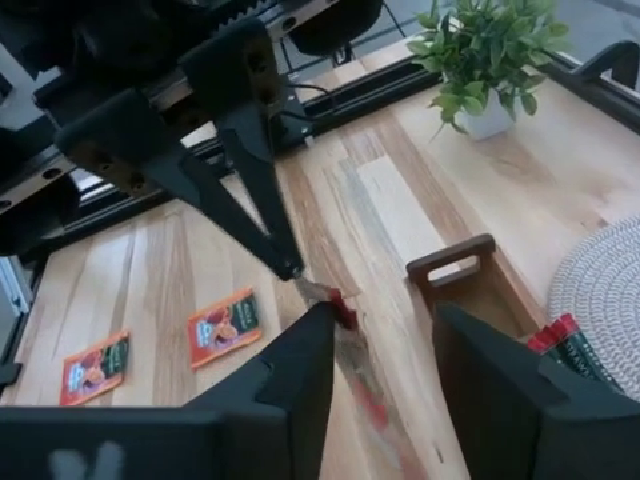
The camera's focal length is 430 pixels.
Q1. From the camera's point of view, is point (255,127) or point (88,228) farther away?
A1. Point (88,228).

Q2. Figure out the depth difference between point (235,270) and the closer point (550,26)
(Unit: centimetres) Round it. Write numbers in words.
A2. Nine centimetres.

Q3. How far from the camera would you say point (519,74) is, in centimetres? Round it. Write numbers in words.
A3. Forty-one centimetres.

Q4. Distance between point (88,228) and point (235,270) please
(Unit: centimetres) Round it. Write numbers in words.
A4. Twenty-nine centimetres.

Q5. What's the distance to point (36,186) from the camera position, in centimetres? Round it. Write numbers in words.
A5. Sixteen centimetres.

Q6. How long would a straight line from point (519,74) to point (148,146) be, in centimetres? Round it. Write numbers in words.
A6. Thirty-nine centimetres.

